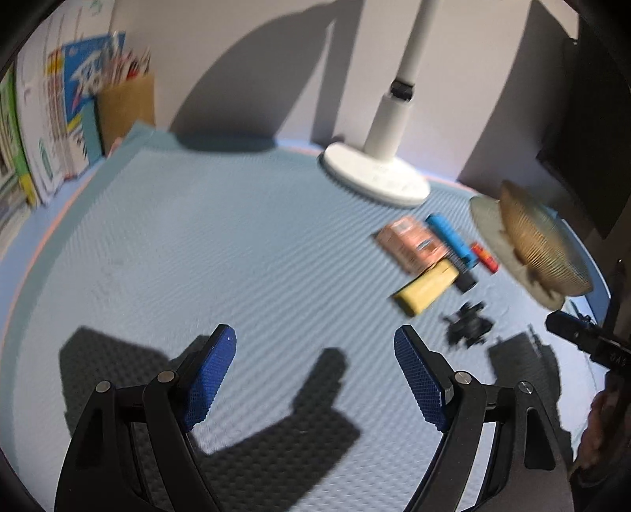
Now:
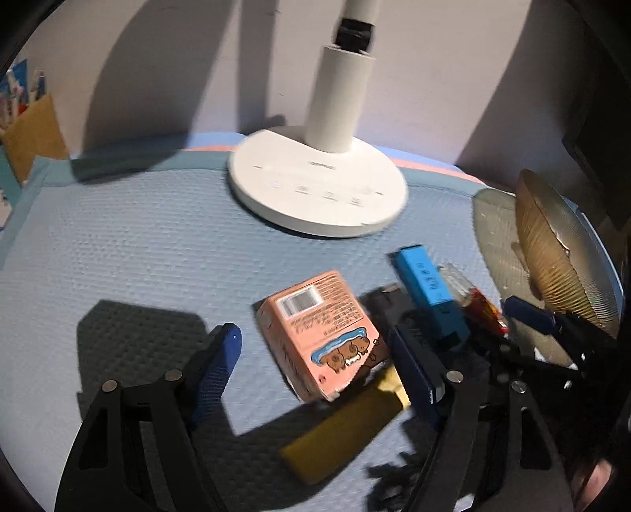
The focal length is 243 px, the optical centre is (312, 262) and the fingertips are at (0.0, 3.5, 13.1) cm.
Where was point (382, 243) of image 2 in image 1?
[418, 214]
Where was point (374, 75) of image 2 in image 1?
[411, 117]
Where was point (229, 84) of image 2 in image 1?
[310, 108]
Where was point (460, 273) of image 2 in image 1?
[465, 234]
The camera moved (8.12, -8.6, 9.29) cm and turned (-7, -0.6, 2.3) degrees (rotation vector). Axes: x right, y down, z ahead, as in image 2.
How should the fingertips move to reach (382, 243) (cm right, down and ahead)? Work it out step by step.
In image 1: (418, 214)
Lens distortion: too large to triangulate
Depth by eye: about 17.6 cm
Right of the camera = (x - centre x) * depth / focal length = (382 - 312) * 17.6 / 243 = 5.1 cm
Down from the camera = (y - centre y) * depth / focal length = (243 - 262) * 17.6 / 243 = -1.4 cm
From the fingertips = (right, down, depth) - fingertips = (5.1, -1.4, 17.6) - (0.0, 3.5, 13.1) = (5.1, -4.9, 4.5) cm
Would the fingertips close on that exact spot? no
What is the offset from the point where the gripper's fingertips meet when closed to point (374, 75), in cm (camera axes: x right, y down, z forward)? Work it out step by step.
In image 1: (411, 117)
Lens distortion: too large to triangulate
Depth by eye: about 20.5 cm
Right of the camera: about 6.9 cm
Down from the camera: about -21.0 cm
From the fingertips = (right, down, depth) - fingertips = (6.9, -21.0, 20.5) - (0.0, 3.5, 13.1) = (6.9, -24.5, 7.4) cm
Would the fingertips close on that exact spot? no
